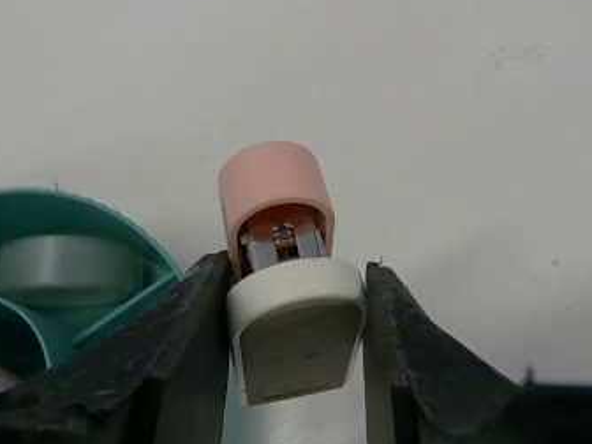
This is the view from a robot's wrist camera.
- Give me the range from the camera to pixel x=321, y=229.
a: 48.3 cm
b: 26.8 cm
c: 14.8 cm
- c
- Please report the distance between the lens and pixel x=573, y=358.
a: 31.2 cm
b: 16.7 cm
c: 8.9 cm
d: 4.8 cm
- a
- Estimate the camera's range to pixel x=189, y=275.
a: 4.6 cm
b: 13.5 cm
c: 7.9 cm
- b
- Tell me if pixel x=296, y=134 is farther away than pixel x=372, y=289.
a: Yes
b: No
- a
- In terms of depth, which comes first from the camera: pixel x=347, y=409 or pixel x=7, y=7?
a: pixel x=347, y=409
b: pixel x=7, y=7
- a
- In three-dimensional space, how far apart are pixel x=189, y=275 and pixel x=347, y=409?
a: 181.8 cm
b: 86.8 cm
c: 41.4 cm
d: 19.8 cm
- d
